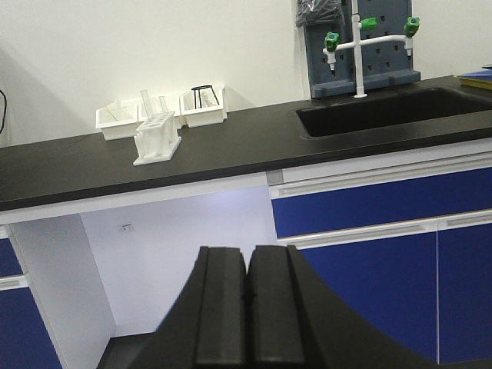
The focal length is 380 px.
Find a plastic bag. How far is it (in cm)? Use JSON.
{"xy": [320, 15], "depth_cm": 138.1}
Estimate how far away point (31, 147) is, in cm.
153.0
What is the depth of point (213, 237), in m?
1.36
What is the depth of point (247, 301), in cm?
9.0
